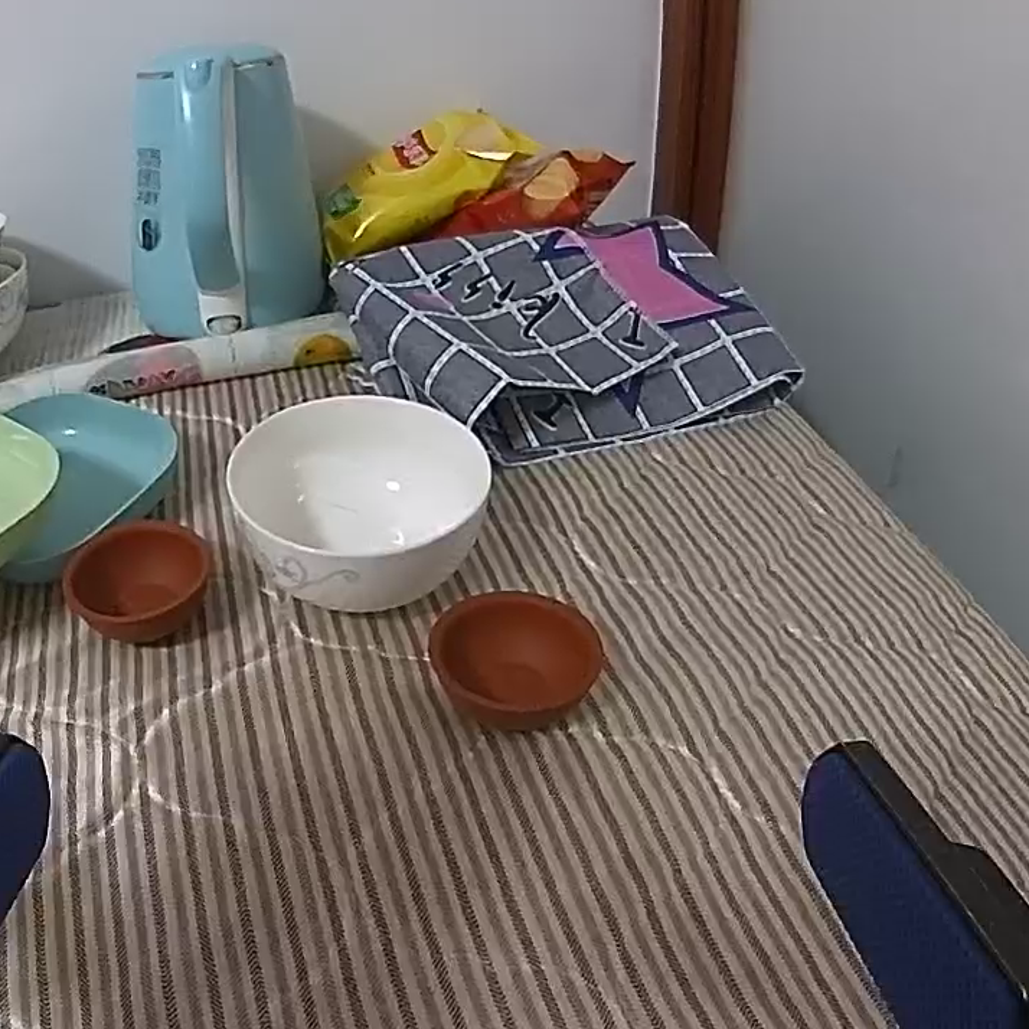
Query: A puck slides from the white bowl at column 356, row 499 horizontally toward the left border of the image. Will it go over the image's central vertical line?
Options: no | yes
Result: no
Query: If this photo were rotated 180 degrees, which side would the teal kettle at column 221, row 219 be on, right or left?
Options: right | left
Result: right
